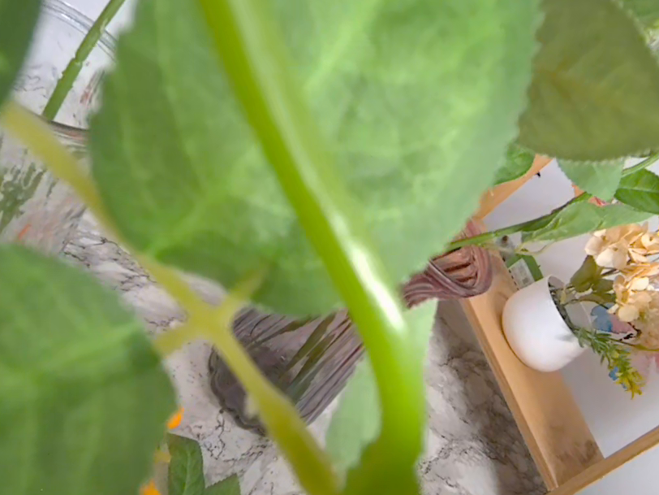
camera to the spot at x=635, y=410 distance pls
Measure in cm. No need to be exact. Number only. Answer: 64
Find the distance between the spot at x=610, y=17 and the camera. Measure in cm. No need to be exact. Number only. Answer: 11
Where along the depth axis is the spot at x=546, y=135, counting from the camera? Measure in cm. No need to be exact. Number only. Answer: 13
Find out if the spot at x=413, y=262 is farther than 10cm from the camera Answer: no
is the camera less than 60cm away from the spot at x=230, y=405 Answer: yes
